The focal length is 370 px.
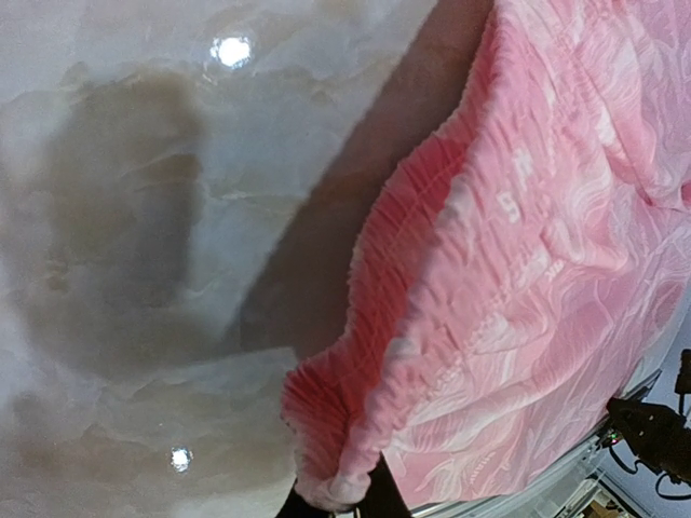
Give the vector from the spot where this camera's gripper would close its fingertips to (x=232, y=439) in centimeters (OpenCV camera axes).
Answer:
(-4.2, 1.7, 2.9)

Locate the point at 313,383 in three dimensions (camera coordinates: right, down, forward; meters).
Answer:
(-0.008, 0.035, 0.095)

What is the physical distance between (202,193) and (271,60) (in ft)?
0.124

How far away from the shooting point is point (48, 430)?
0.290 feet

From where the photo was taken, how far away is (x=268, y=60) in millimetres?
82

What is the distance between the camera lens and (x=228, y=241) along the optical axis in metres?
0.095

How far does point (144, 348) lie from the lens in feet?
0.312

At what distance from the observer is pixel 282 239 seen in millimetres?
102

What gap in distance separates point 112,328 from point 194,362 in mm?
27

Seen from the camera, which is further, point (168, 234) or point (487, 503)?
point (487, 503)

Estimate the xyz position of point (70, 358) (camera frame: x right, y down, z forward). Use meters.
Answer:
(-0.081, 0.031, 0.086)

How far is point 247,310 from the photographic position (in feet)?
0.345

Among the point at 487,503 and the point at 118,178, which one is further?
the point at 487,503

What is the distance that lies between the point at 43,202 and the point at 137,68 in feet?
0.132

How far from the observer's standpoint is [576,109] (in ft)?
0.415

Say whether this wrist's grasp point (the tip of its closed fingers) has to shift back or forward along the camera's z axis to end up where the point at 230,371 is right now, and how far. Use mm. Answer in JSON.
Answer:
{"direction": "forward", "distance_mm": 18}

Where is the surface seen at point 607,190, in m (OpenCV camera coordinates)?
(0.143, -0.034, 0.161)

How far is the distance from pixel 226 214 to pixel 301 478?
6.8 cm

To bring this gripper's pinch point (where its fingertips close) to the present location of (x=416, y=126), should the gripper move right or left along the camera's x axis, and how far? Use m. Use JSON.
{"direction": "right", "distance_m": 0.022}

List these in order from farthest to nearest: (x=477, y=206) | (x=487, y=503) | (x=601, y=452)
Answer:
(x=601, y=452) → (x=487, y=503) → (x=477, y=206)

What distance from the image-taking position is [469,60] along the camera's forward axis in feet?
0.344

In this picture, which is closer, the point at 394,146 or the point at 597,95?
the point at 394,146

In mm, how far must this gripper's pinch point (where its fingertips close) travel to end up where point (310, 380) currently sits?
20

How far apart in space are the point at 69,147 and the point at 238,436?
0.364ft

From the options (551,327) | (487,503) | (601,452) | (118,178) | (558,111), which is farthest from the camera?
(601,452)

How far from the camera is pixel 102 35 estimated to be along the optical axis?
62 millimetres
